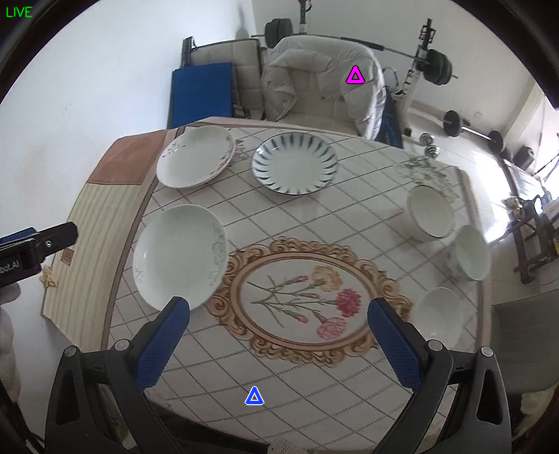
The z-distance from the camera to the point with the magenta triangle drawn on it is 0.669m.
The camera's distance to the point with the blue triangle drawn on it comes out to 0.280m.
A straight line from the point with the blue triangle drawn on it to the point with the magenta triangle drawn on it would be 1.082m long.
